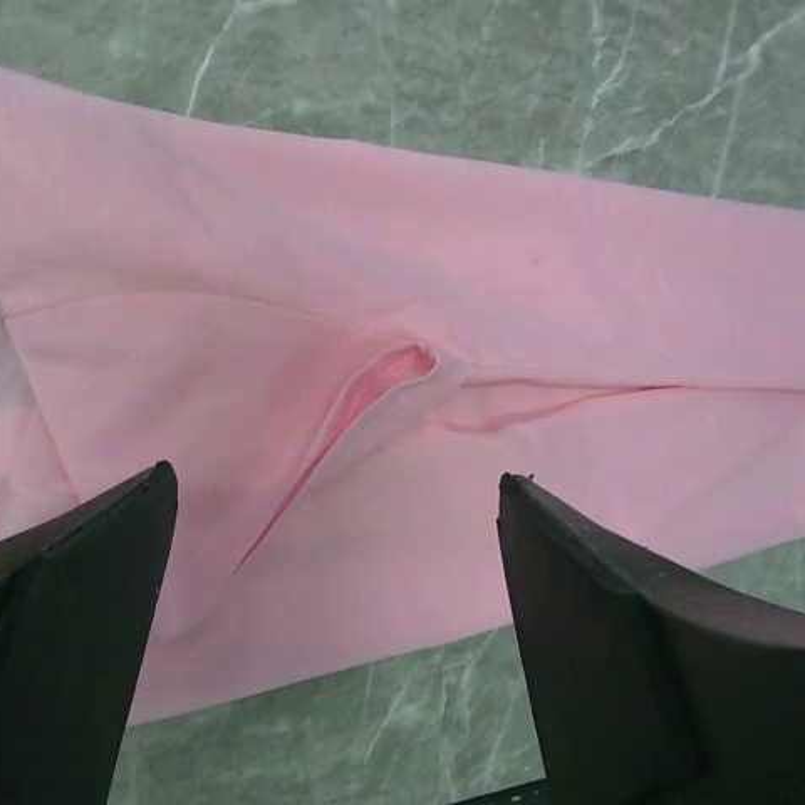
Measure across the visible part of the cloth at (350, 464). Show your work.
Actual size ~ 23.9 cm
Opposite edges: (313, 675), (406, 153)
Size in the image = sqrt((406 - 313)**2 + (675 - 153)**2) = 530 px
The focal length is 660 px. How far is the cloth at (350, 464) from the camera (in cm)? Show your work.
Distance from the camera = focal length * actual size / size in the image = 660 * 23.9 / 530 = 29.8 cm
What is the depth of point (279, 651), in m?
0.277
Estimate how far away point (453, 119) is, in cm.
31.7
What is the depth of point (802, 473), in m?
0.444
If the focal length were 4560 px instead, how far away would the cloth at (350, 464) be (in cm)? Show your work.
Distance from the camera = focal length * actual size / size in the image = 4560 * 23.9 / 530 = 205.6 cm
